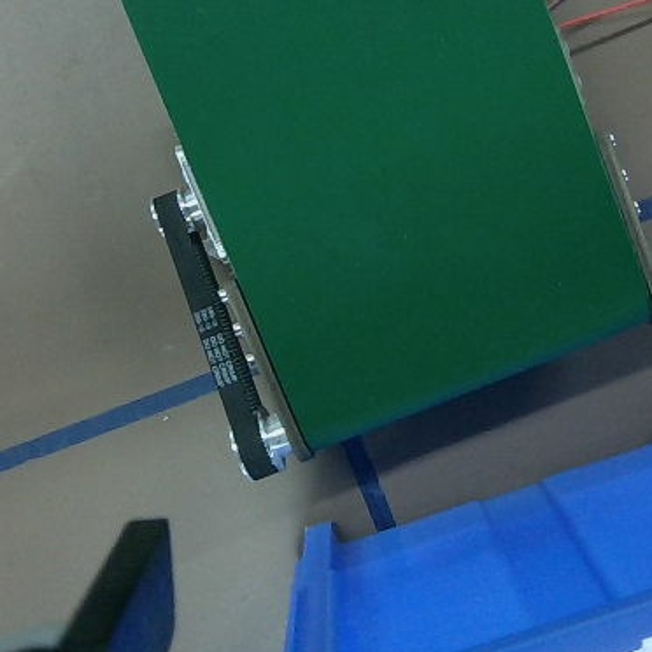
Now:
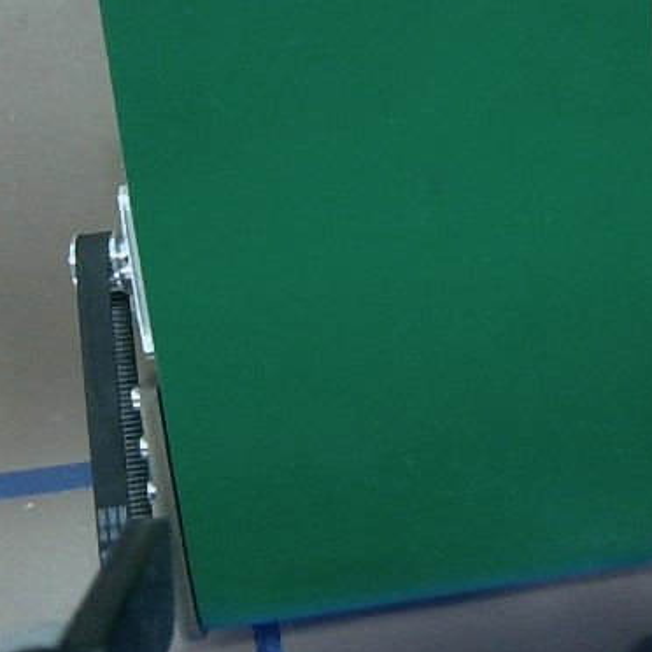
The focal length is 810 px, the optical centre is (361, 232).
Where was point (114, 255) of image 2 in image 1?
[183, 205]
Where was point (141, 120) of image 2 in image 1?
[178, 92]
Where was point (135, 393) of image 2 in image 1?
[221, 293]
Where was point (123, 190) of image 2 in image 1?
[178, 148]
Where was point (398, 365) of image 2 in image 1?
[400, 221]
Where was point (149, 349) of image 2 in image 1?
[223, 255]
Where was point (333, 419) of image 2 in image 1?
[364, 272]
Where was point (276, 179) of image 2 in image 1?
[281, 110]
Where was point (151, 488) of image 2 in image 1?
[249, 357]
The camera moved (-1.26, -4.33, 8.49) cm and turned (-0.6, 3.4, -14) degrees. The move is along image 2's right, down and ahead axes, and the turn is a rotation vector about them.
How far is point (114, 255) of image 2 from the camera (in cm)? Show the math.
Same point in image 1: (183, 205)
Lens distortion: small
Without the rotation = (183, 205) rotated by (0.6, -3.4, 14) degrees = (145, 147)
Shift in y = 147 - 255 = -108 px
Pixels from centre = 147 - 232 = -85 px
Depth = (focal length × move down - pixels from centre × move ahead) / shift = (810 × (-4.33) - (-85) × 8.49) / (-108) = (-3507.3 - (-721.65)) / (-108) = -2785.65 / (-108) = 25.8 cm
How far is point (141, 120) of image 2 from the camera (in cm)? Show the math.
Same point in image 1: (178, 92)
Lens distortion: small
Without the rotation = (178, 92) rotated by (0.6, -3.4, 14) degrees = (168, 35)
Shift in y = 35 - 120 = -85 px
Pixels from centre = 35 - 232 = -197 px
Depth = (focal length × move down - pixels from centre × move ahead) / shift = (810 × (-4.33) - (-197) × 8.49) / (-85) = (-3507.3 - (-1672.53)) / (-85) = -1834.77 / (-85) = 21.6 cm
